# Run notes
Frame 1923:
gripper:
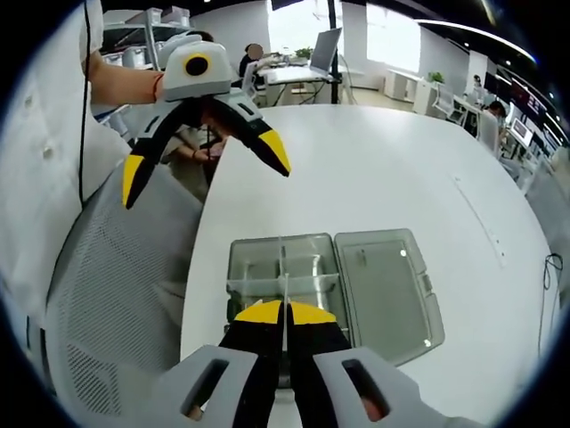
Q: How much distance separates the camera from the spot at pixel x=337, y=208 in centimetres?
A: about 29.0 cm
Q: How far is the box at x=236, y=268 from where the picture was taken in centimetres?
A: about 20.4 cm
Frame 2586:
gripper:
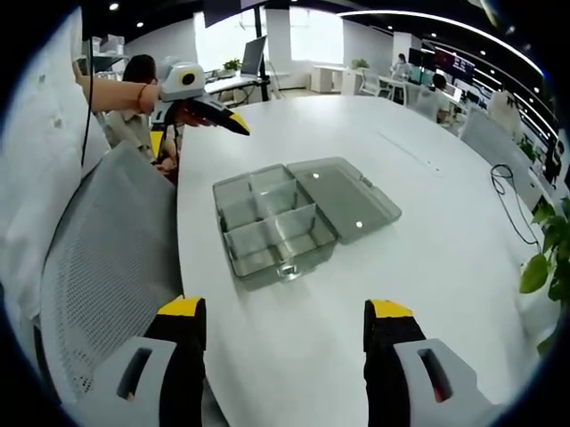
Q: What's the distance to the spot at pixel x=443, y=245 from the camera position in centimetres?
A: about 22.3 cm
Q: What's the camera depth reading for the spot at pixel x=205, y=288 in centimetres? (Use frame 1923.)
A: about 21.9 cm
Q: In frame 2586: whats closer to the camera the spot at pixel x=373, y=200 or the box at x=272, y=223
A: the box at x=272, y=223
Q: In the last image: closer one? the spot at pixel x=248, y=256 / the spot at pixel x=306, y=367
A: the spot at pixel x=306, y=367
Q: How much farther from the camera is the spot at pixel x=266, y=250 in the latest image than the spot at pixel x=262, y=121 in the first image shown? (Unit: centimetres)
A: 6.3 cm
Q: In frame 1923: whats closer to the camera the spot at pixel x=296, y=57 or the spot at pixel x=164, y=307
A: the spot at pixel x=164, y=307
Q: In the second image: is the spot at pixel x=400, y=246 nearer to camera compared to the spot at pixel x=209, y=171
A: yes
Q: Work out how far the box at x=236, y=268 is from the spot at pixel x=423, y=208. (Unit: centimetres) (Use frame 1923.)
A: about 32.5 cm
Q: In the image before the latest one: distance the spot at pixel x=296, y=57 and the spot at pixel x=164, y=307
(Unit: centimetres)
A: about 328.7 cm
